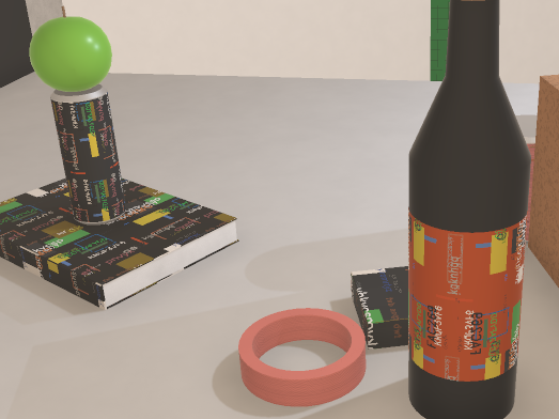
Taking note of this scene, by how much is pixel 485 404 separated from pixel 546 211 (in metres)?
0.245

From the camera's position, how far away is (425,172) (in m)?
0.494

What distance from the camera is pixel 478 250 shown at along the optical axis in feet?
1.635

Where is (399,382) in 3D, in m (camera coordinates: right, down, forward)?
(0.089, 0.129, 0.609)

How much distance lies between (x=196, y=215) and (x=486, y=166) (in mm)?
422

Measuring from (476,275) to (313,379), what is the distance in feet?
0.486

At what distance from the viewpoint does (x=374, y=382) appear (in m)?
0.611

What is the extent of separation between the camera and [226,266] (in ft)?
2.607

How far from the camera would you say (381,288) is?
0.686 metres

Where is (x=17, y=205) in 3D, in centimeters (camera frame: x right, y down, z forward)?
(-27.9, -0.4, 89.9)

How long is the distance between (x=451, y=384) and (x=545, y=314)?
0.175 meters

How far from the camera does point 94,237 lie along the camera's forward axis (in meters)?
0.813

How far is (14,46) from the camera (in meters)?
1.470

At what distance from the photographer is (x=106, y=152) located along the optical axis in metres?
0.814
